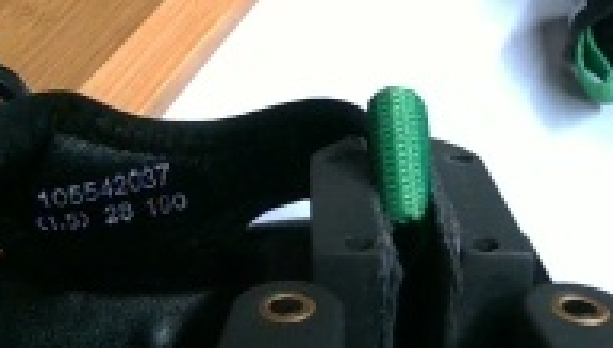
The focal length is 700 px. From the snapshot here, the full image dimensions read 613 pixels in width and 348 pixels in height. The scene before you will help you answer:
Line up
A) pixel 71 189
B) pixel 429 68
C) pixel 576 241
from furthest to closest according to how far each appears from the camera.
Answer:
pixel 429 68, pixel 576 241, pixel 71 189

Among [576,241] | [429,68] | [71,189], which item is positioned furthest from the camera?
[429,68]

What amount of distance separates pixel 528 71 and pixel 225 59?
0.10m

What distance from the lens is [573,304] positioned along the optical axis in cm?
7.2

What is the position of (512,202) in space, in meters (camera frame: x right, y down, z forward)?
(0.057, 0.008, 0.191)

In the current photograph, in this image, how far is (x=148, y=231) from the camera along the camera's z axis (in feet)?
0.33

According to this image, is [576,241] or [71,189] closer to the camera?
[71,189]

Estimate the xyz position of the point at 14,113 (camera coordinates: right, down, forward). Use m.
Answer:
(-0.038, -0.008, 0.091)

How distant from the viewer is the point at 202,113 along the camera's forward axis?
20.2cm

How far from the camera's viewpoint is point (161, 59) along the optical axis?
0.20 m

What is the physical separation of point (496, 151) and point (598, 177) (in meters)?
0.03

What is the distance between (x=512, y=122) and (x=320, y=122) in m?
0.12

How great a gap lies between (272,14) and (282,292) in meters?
0.16

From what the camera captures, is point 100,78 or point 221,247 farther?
point 100,78

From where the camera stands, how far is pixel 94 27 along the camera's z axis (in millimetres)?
212

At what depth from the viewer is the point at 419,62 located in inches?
8.53

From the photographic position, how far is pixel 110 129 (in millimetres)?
97

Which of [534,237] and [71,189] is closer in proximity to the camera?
[71,189]

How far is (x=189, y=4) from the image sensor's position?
21.3 centimetres

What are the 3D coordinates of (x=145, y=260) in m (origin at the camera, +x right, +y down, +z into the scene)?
(-0.024, 0.013, 0.103)

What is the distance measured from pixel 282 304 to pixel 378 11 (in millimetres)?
171

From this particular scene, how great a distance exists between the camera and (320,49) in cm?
21.7
